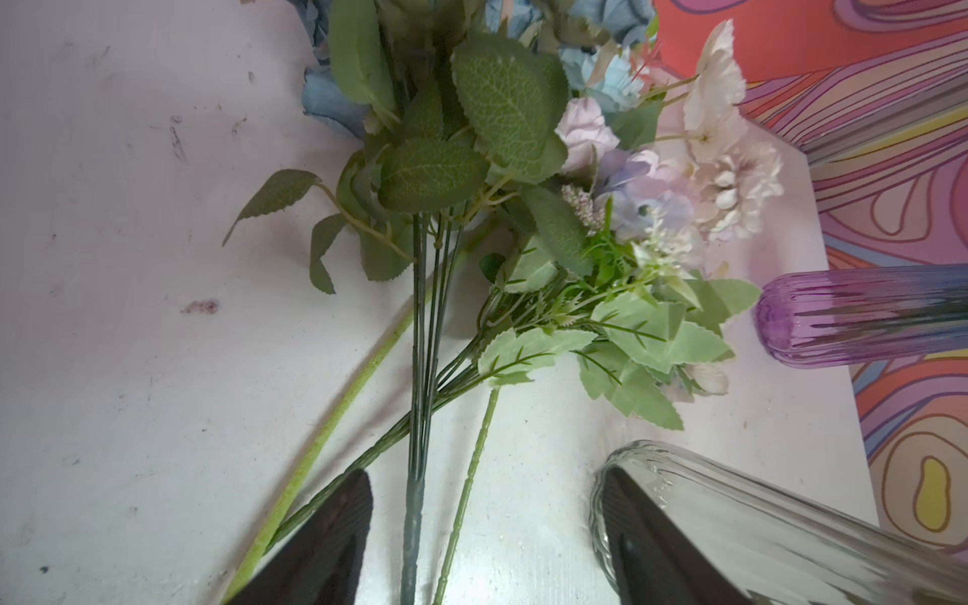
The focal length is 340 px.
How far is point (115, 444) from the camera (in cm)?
14.2
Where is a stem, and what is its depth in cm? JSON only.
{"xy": [492, 400], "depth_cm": 21.1}
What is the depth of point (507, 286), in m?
0.188
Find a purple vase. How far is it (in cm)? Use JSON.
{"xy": [855, 316], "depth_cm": 33.9}
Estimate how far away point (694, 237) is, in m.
0.161
